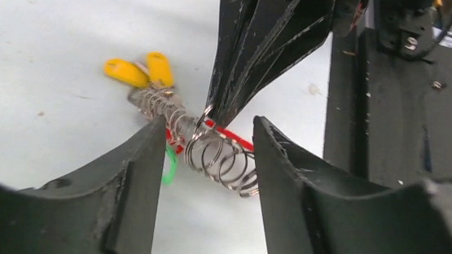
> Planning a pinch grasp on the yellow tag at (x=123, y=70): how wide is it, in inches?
0.8 in
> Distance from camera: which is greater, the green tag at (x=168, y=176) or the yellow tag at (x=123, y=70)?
the yellow tag
